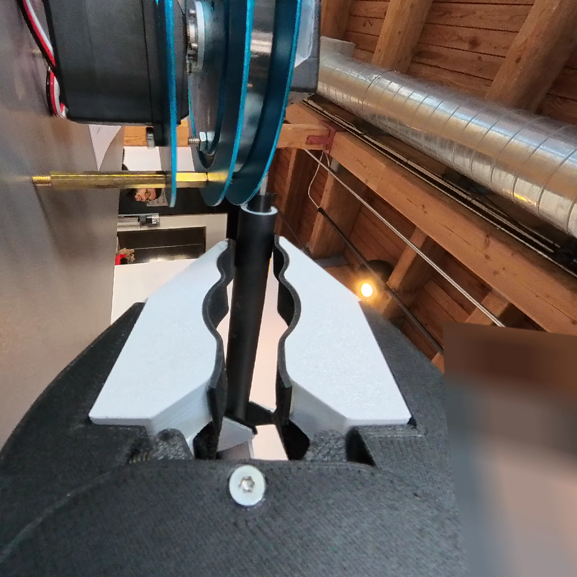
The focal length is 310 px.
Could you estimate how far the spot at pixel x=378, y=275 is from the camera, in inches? 117.2 in
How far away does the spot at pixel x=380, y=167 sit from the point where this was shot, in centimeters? 240.1 cm
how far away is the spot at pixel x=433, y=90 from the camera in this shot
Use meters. 1.867 m
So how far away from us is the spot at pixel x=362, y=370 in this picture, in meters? 0.077 m
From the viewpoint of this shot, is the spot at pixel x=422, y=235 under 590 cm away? Yes
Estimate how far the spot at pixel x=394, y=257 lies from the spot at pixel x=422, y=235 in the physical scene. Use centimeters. 72.4 cm
